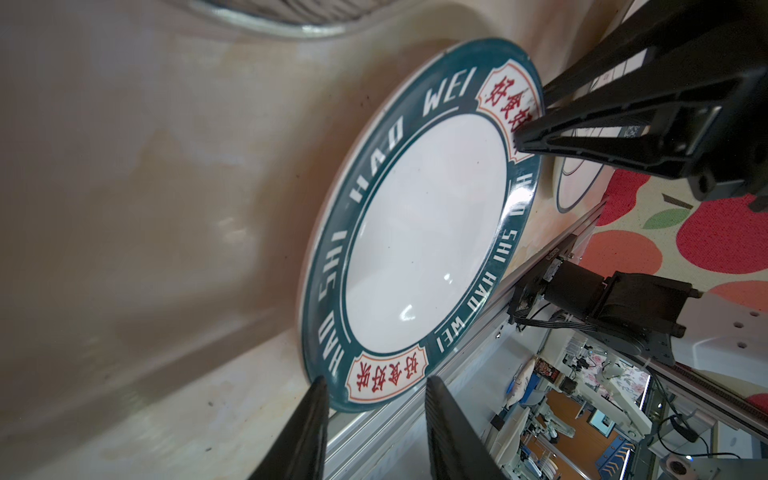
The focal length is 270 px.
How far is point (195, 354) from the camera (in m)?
0.088
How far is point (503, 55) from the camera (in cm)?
10.5
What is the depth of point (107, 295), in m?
0.066
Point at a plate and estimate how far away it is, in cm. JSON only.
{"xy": [425, 211], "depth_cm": 12.8}
